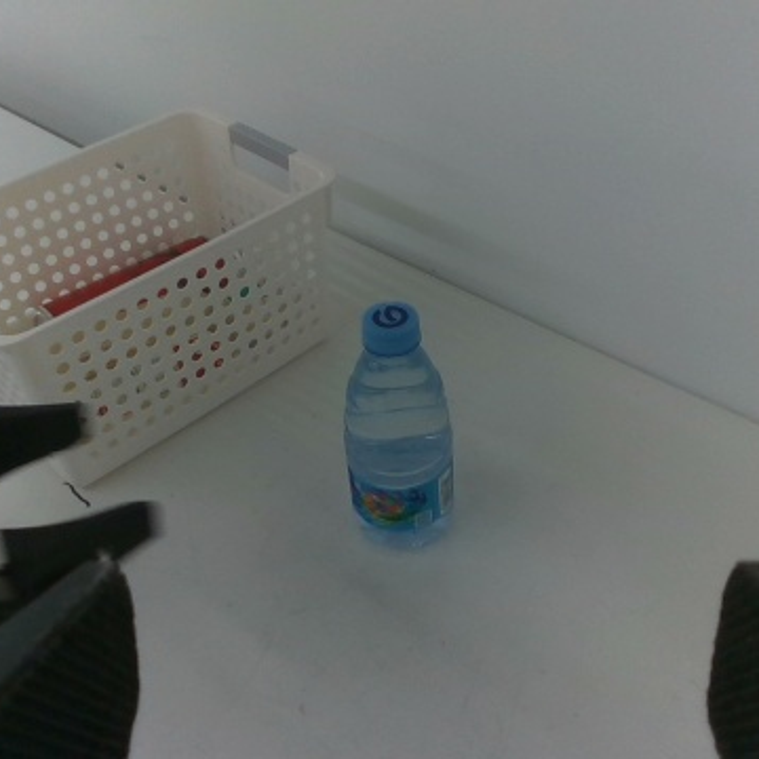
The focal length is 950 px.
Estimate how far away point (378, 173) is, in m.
0.795
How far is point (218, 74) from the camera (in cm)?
87.2
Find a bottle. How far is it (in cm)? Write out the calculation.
Pixel: (399, 431)
Edge pixels: (344, 430), (447, 420)
Size in the image = √((447 − 344)² + (430 − 420)²) = 103 px
Real size ≈ 6.0 cm
Distance from the camera = focal length × real size ÷ size in the image = 950 × 6.0 ÷ 103 = 55.3 cm
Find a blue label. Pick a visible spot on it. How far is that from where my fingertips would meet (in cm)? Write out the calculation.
Where the fingertips would meet: at (418, 641), depth ≈ 11.9 cm
Blue label: at (388, 507), depth ≈ 56.7 cm
Forward = object depth − fingertip depth = 56.7 − 11.9 = 44.8 cm
Right of the fingertips ≈ 1.0 cm
Down from the fingertips ≈ 4.1 cm
Straight-line distance = √(forward² + right² + down²) = √(44.8² + 1.0² + 4.1²) = 45.0 cm
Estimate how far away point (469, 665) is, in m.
0.529
